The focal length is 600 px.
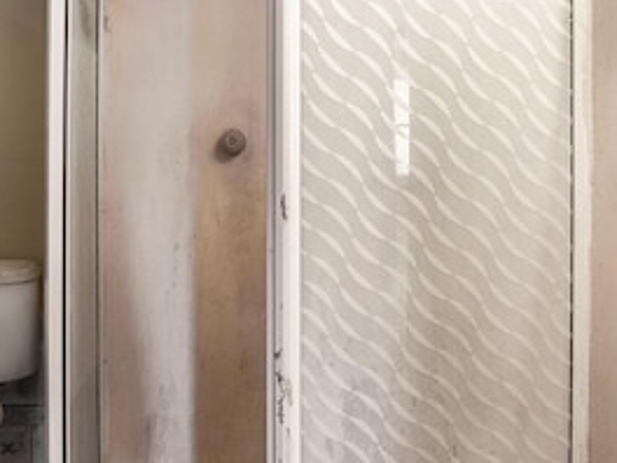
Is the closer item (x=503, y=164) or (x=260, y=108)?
(x=503, y=164)

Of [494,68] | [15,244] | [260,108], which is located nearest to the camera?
[494,68]

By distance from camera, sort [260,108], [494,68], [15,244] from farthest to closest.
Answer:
[15,244] → [260,108] → [494,68]

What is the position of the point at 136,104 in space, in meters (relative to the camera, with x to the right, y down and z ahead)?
(-0.51, -0.39, 1.82)

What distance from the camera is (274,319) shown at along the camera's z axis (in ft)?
3.31

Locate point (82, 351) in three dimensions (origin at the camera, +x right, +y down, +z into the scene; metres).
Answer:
(-0.56, 0.29, 1.65)

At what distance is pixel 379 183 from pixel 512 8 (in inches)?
14.5

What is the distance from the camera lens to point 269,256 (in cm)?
101

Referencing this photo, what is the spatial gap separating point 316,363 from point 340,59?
1.61 feet

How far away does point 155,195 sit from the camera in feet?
6.13

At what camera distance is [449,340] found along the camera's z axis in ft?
3.35

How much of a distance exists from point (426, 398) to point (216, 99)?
1153mm

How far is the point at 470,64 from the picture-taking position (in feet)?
3.10

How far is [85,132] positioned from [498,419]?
1219mm

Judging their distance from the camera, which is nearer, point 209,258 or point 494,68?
point 494,68

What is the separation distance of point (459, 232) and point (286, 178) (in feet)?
0.99

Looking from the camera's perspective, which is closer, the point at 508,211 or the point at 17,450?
the point at 508,211

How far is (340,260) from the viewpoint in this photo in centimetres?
99

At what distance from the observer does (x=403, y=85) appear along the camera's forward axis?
3.12ft

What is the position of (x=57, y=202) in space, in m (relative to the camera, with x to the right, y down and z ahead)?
(-0.53, -0.08, 1.35)

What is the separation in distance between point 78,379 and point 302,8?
1096 mm

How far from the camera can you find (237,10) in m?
1.78

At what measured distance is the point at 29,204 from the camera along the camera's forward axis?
2.19m
